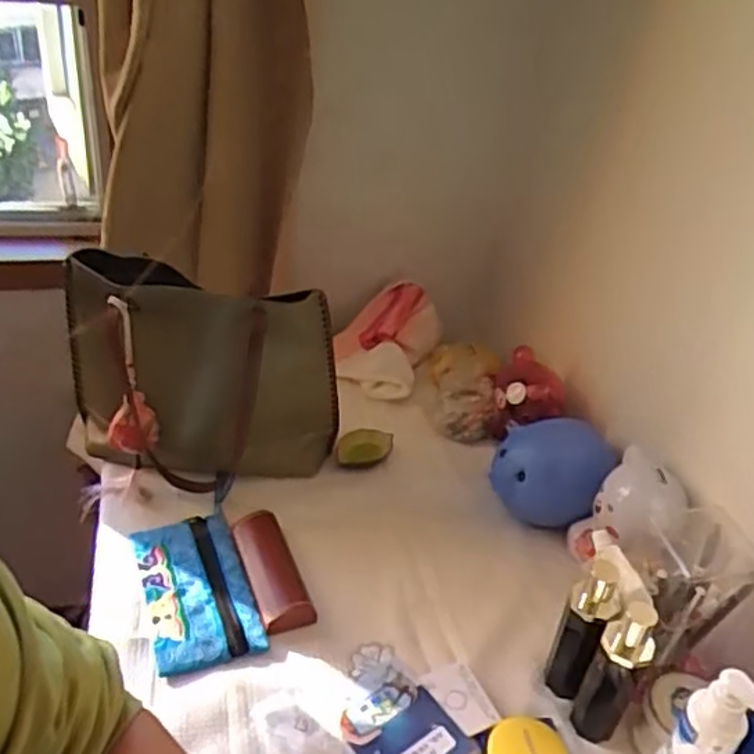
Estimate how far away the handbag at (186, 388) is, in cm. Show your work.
Edges: (71, 373), (336, 373)
Actual size ≈ 32.7 cm
Size in the image = 336 - 71 = 265 px
Focal length ≈ 790 px
Depth = focal length · actual size / size in the image = 790 · 32.7 / 265 = 97.5 cm
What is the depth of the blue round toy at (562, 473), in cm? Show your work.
Edges: (490, 464), (617, 464)
Actual size ≈ 16.7 cm
Size in the image = 617 - 490 = 127 px
Depth = focal length · actual size / size in the image = 790 · 16.7 / 127 = 103.9 cm
